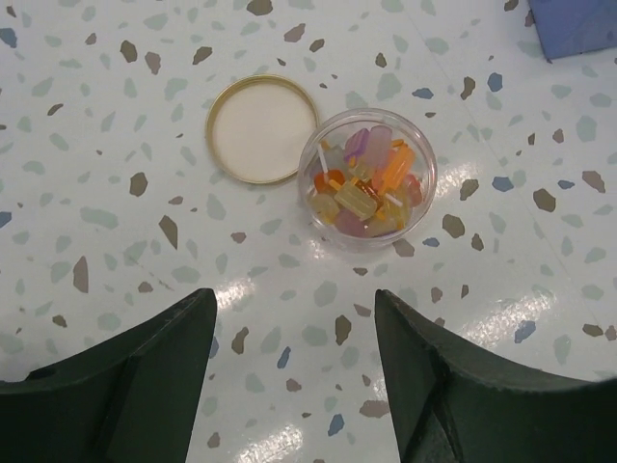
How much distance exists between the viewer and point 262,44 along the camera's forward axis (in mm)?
300

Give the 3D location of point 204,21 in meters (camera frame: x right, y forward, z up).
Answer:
(-0.090, 0.304, 0.174)

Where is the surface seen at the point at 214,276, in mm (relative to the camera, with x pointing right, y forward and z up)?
(-74, 276, -31)

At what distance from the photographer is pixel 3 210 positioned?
28.8 centimetres

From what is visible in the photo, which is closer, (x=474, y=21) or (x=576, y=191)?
(x=576, y=191)

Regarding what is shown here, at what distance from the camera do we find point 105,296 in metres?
0.276

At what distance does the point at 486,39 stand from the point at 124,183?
305 millimetres

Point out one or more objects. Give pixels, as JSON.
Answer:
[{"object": "small clear round jar", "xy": [424, 193]}]

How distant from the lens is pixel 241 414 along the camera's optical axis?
10.31 inches

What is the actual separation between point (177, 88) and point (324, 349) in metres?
0.231

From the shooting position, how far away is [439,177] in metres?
0.280

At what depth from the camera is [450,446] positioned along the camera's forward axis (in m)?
0.071

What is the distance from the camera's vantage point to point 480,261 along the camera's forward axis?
0.890 ft

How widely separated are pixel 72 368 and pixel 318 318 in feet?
0.675

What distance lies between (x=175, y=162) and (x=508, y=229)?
0.255 metres

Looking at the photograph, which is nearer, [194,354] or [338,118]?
[194,354]

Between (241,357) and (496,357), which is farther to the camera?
(241,357)

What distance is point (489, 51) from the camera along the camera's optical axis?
29.3 centimetres
